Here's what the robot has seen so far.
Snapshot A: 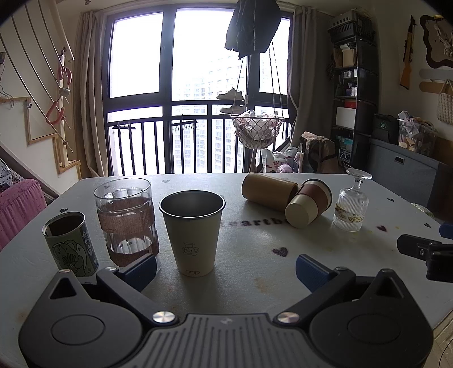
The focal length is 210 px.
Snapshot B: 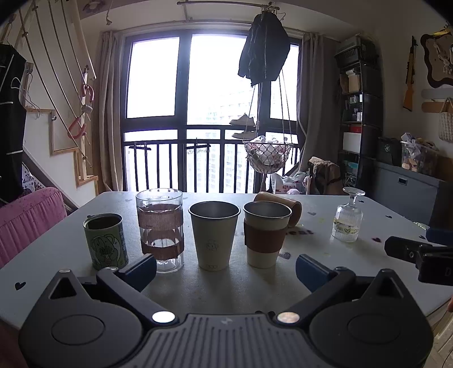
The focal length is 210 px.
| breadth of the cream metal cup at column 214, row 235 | 2.5 in |
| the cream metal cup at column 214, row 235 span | 4.6 in |
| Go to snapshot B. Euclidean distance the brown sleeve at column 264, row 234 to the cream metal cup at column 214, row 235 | 3.1 in |
